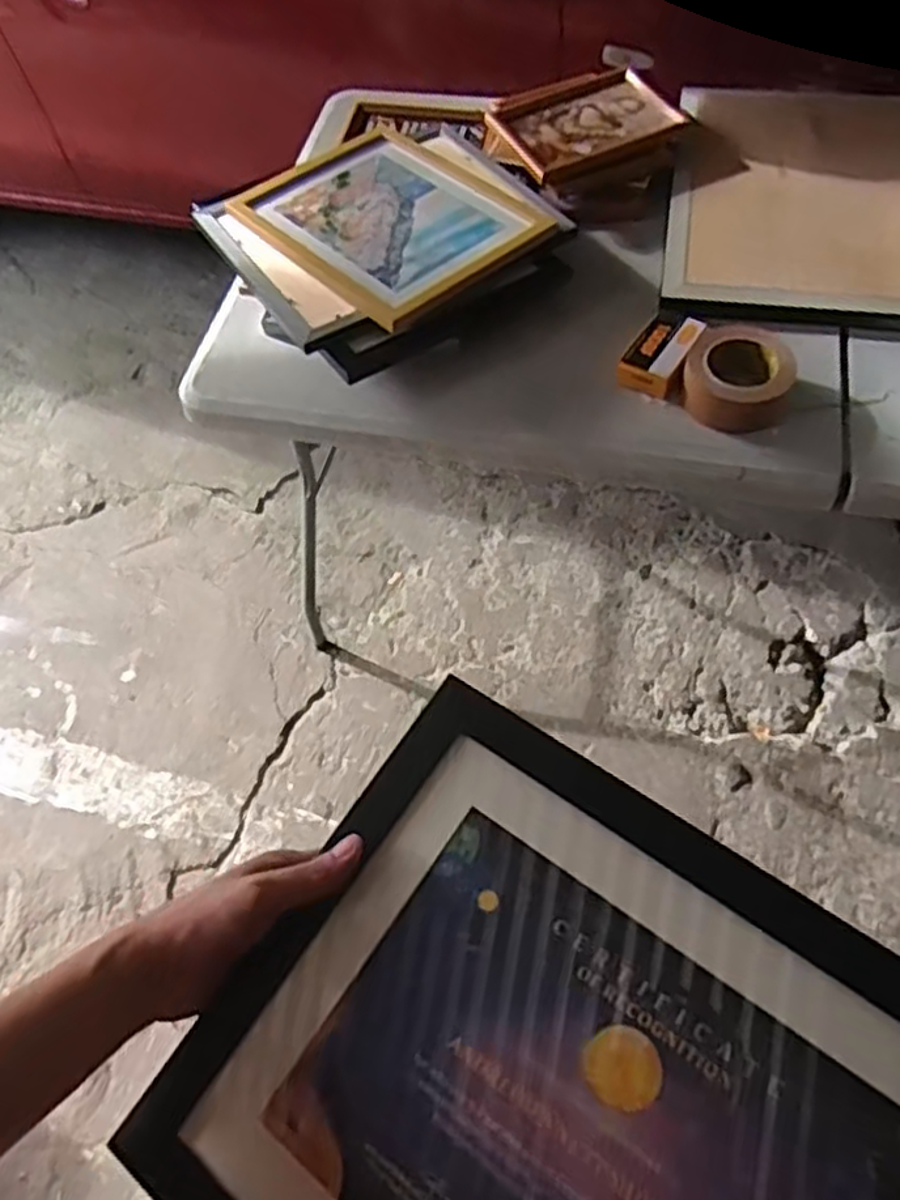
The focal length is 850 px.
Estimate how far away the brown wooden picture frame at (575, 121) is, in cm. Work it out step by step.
Opposite edges: (513, 155), (687, 114)
Physical size ≈ 24.9 cm
Size in pixels = sqrt((687 - 513)^2 + (155 - 114)^2) = 179 px
Distance from the camera = focal length * physical size / size in pixels = 850 * 24.9 / 179 = 118.2 cm
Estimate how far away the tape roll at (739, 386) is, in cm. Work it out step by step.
Opposite edges: (681, 378), (797, 378)
Physical size ≈ 12.9 cm
Size in pixels = 797 - 681 = 116 px
Distance from the camera = focal length * physical size / size in pixels = 850 * 12.9 / 116 = 94.5 cm
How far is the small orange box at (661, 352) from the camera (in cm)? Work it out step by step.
Opposite edges: (688, 317), (647, 396)
Physical size ≈ 10.3 cm
Size in pixels = sqrt((688 - 647)^2 + (396 - 317)^2) = 89 px
Distance from the camera = focal length * physical size / size in pixels = 850 * 10.3 / 89 = 98.4 cm
